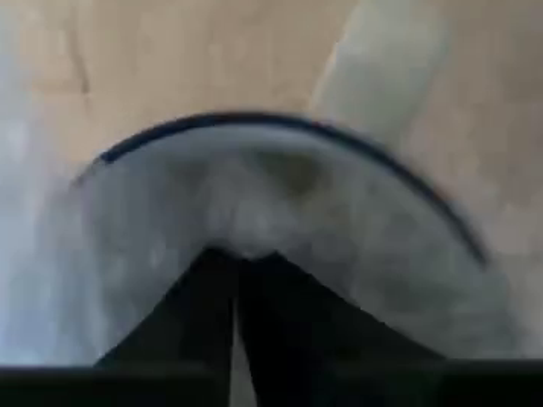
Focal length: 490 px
In the real scene, the point at (247, 85) and the point at (269, 69) are separated by 10 millimetres, point to point.
Seen from the camera, the point at (420, 18) lies at a depth of 169 millimetres.
Along the camera's viewing axis, the point at (186, 3) is 178 millimetres out.
